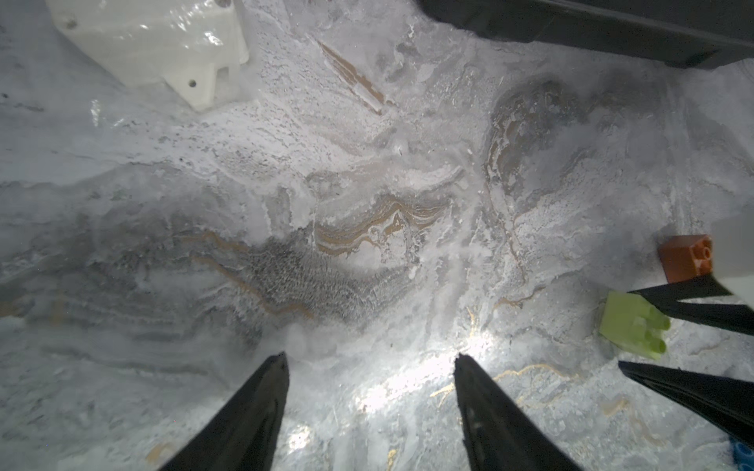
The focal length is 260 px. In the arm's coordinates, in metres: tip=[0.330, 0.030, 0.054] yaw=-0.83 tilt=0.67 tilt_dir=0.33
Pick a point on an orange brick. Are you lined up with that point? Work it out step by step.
Orange brick: at (685, 259)
Going straight down, the gripper lands at: (345, 337)
Error right in the image ≈ 0.269 m
Error up in the image ≈ 0.036 m
Image right, in the arm's axes = (cos(yaw), sin(yaw)) = (cos(-0.83), sin(-0.83)) = (0.675, -0.738)
Image up, in the arm's axes = (-sin(yaw), cos(yaw)) = (0.738, 0.675)
Move = error right × image right + error up × image up = 0.269 × (0.675, -0.738) + 0.036 × (0.738, 0.675) = (0.208, -0.174) m
Target = tip + move = (0.330, 0.030) + (0.208, -0.174) = (0.538, -0.144) m
Distance to move = √(0.208² + (-0.174)²) = 0.271 m
Lined up (within 0.02 m)? 0.271 ≥ 0.02, so no
